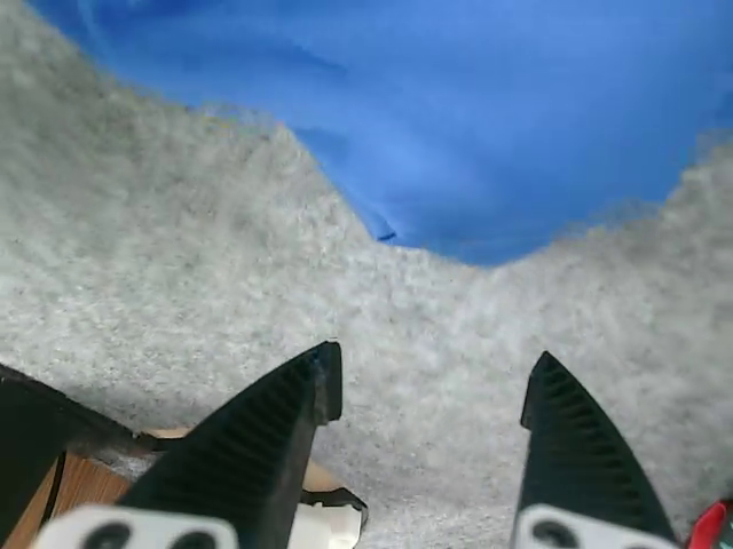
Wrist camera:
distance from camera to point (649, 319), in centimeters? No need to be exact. 17 centimeters.
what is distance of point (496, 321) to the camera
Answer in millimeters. 173 millimeters.
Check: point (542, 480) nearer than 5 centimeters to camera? No.
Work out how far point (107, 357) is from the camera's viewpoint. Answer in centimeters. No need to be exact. 20 centimeters.
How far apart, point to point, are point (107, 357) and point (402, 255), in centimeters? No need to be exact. 13 centimeters.
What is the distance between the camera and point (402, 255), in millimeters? 160 millimeters.
